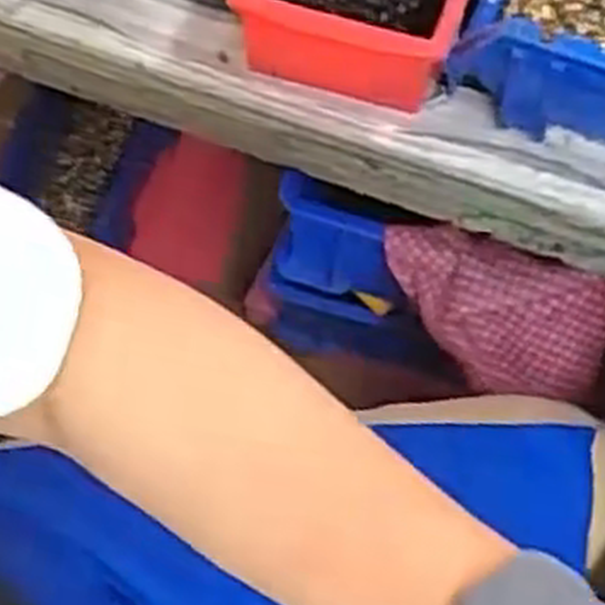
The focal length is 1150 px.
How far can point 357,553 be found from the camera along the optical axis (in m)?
0.301

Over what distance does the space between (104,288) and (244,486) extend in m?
0.093

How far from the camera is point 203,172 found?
0.921m

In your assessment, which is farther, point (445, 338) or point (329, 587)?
point (445, 338)

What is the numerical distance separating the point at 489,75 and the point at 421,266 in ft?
0.553

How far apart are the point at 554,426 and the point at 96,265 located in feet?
0.945

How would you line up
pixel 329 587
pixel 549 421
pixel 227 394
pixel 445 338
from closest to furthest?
pixel 329 587, pixel 227 394, pixel 549 421, pixel 445 338

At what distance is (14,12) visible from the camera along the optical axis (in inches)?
21.35

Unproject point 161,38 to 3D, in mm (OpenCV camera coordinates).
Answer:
(-66, -124, 537)

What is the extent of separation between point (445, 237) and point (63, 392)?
1.080 feet

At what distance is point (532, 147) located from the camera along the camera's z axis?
1.663 ft

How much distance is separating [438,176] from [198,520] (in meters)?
0.218

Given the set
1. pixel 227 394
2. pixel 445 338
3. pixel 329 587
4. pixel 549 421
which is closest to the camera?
pixel 329 587

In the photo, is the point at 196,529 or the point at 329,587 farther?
the point at 196,529

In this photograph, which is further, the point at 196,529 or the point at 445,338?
the point at 445,338

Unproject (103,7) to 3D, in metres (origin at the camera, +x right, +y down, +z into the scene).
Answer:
(-0.096, -0.141, 0.549)

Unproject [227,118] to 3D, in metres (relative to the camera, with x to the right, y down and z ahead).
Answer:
(-0.035, -0.085, 0.531)

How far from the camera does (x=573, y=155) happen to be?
506 millimetres

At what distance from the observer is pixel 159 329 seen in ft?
1.220

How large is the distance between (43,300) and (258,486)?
0.091 m

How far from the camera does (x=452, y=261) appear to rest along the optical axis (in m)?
0.641

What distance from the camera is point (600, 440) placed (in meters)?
0.577

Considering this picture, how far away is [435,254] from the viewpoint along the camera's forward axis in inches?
25.48
